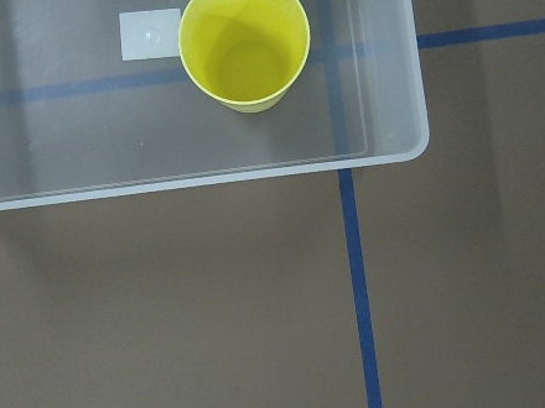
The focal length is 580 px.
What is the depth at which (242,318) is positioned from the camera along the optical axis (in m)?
0.41

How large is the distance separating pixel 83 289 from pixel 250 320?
0.12m

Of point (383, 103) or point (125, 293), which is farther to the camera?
point (125, 293)

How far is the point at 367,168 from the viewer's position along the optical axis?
0.42 meters

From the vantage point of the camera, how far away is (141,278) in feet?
1.36

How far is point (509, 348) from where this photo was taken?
41.7cm

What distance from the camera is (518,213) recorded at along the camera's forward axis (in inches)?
16.54

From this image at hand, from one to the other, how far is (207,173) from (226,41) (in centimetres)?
9.4

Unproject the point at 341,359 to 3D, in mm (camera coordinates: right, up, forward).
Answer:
(50, -112, 415)

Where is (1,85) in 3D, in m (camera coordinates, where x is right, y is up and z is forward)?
(-0.198, 0.087, 0.419)

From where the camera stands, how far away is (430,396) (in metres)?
0.41

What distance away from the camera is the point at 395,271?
0.42m

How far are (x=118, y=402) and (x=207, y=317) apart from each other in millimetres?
90

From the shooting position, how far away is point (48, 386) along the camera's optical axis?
1.349ft

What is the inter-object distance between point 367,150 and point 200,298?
0.532 ft

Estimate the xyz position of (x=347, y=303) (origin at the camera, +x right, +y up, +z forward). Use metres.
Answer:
(0.054, -0.072, 0.416)

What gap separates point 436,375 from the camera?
1.362 feet

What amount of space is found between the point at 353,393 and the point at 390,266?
0.10 metres

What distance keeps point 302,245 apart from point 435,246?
95mm
